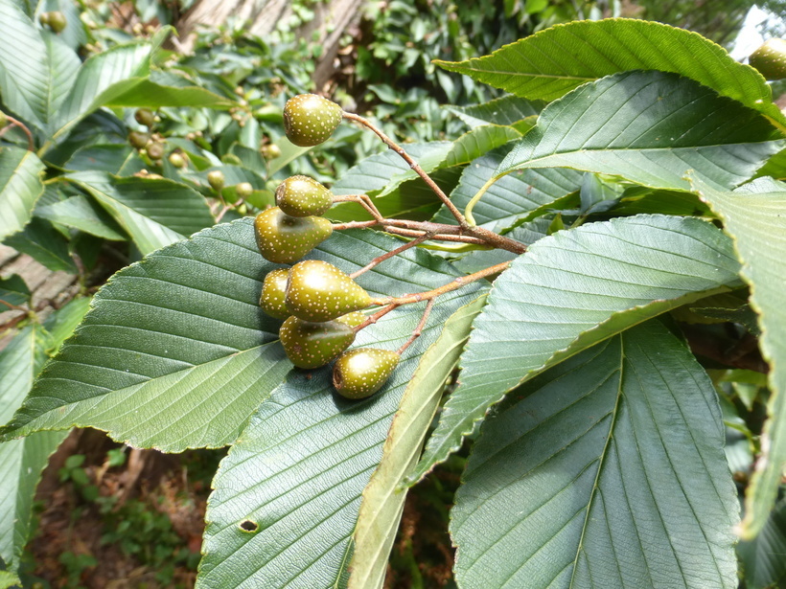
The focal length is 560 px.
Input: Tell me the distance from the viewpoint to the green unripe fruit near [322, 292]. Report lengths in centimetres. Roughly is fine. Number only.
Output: 8
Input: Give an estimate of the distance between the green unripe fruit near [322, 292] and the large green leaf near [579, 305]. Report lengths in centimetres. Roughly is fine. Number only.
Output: 4
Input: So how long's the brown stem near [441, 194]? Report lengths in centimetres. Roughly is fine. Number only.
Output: 4
